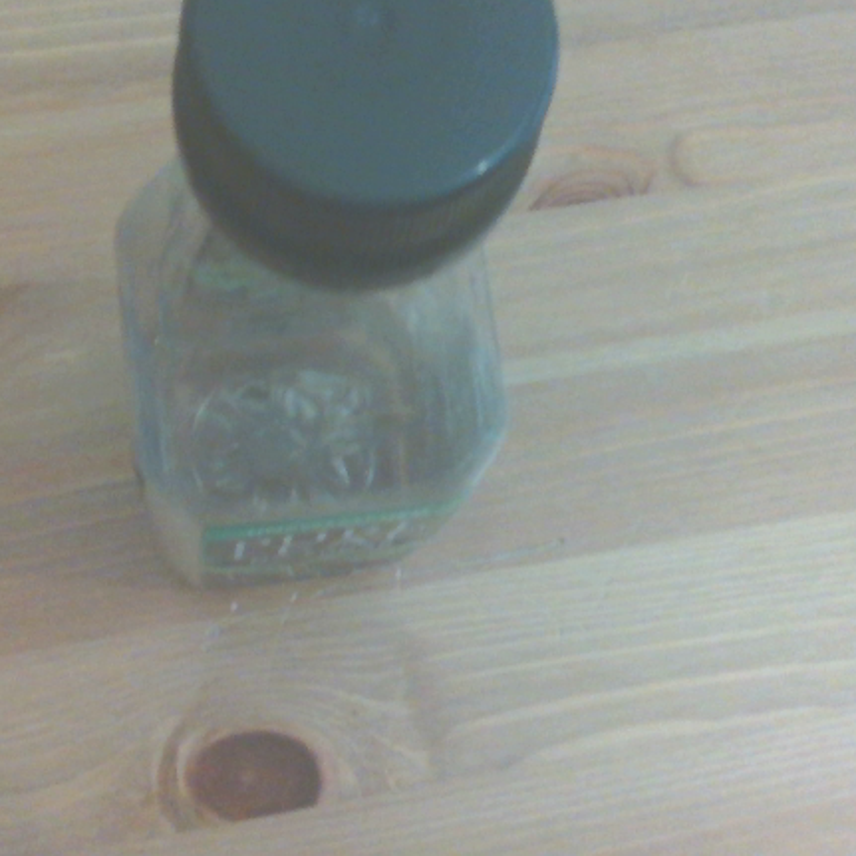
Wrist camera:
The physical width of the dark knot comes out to 19 mm.
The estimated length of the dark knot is 29 mm.
